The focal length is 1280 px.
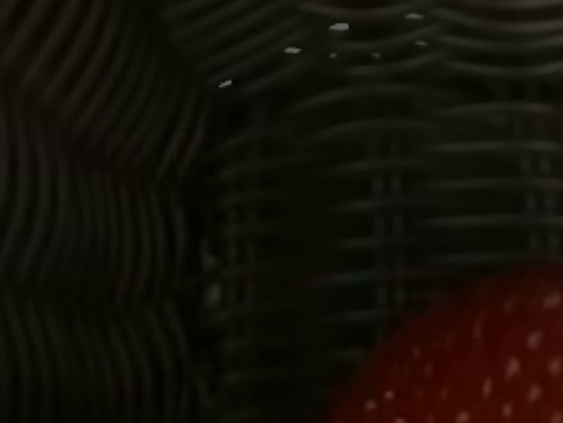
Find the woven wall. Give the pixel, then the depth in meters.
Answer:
[73, 258], 0.162 meters

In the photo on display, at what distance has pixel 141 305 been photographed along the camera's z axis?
183 mm

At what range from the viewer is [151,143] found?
0.184 m

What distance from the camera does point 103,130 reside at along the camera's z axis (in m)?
0.170

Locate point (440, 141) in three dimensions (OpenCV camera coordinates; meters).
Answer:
(0.024, -0.011, 0.199)

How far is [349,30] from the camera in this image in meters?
0.192

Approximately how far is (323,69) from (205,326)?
43 millimetres

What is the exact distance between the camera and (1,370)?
5.53 inches

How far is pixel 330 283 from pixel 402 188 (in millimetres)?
18

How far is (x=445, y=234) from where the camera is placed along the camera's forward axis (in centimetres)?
19.7

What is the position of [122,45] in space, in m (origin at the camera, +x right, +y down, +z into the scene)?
(-0.021, -0.022, 0.170)

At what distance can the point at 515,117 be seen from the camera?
7.81 inches

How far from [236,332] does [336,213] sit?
0.94 inches

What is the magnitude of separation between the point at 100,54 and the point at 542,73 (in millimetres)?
71

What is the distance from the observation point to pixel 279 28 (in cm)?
19.1
